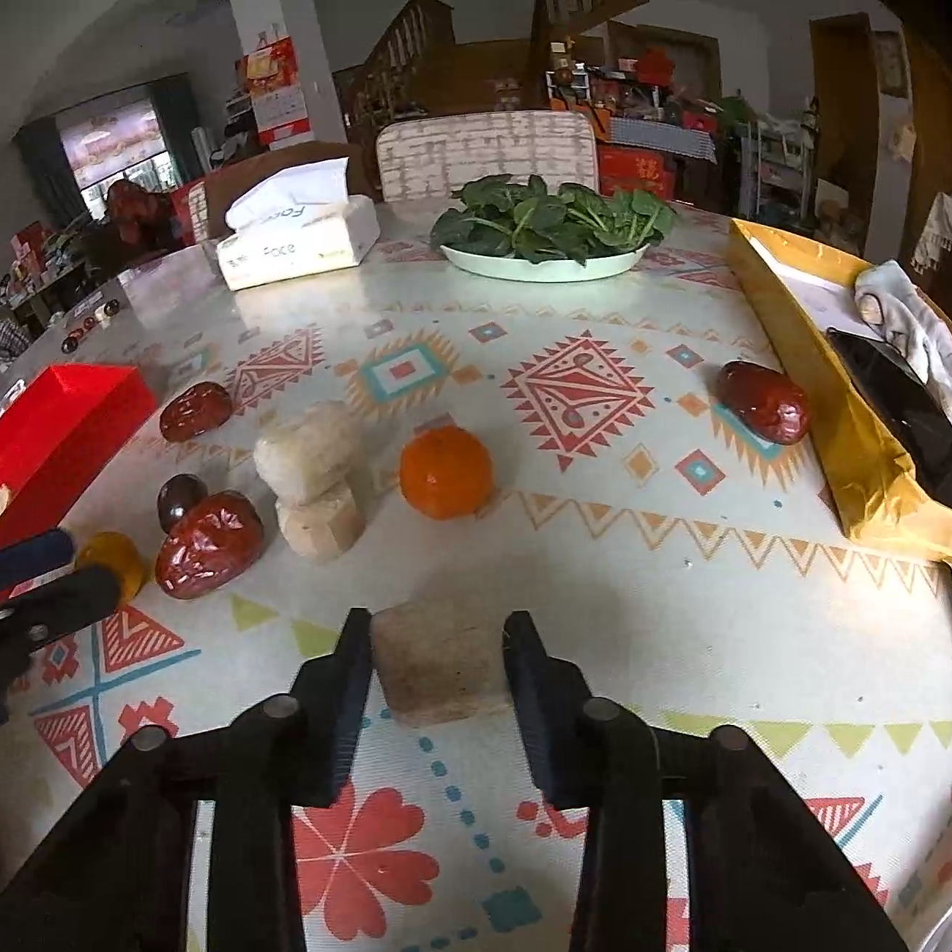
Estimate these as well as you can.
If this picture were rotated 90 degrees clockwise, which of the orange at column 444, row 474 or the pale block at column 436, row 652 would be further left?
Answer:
The pale block
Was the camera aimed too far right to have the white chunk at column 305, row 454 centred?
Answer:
Yes
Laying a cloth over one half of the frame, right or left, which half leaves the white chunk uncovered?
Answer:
Right
